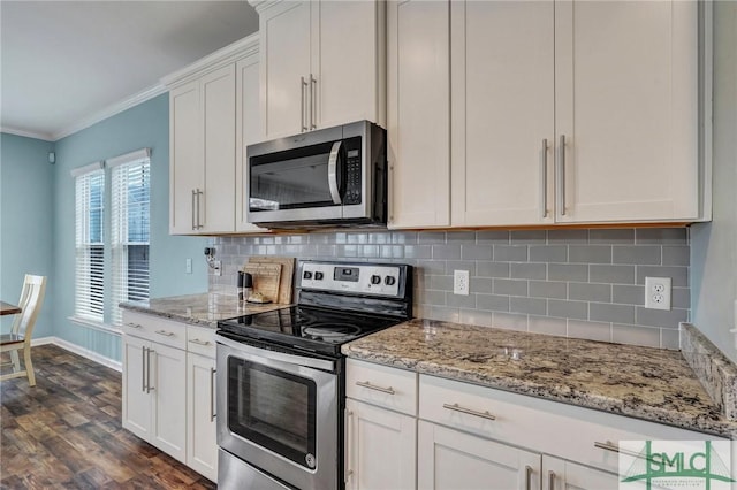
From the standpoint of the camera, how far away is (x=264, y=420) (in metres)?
1.68

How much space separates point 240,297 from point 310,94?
4.51 feet

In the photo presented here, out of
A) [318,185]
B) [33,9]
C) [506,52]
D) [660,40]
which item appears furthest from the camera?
[33,9]

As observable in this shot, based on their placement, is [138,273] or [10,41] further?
[138,273]

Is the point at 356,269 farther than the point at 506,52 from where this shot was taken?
Yes

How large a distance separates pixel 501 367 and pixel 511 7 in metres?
1.27

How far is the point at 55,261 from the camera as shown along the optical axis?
4.96 metres

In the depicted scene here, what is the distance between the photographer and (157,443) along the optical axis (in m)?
2.25

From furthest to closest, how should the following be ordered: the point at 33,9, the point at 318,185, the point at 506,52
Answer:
the point at 33,9, the point at 318,185, the point at 506,52

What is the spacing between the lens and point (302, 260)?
239 cm

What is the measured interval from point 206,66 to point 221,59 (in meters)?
0.14

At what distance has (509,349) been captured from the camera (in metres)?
1.38

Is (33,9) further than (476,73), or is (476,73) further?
(33,9)

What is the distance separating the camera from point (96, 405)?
3.10 metres

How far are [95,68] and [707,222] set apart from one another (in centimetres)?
397

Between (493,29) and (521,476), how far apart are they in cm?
151

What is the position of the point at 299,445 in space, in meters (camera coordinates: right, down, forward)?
(-0.28, 0.81, 1.54)

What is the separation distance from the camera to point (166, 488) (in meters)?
2.04

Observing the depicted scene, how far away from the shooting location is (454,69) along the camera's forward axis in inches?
59.5

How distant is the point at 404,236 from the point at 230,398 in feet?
3.78

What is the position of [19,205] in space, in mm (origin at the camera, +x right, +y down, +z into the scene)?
(-4298, -489, 4684)

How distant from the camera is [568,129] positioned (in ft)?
4.25

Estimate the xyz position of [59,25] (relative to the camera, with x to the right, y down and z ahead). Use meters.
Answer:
(-1.97, -1.40, 2.43)
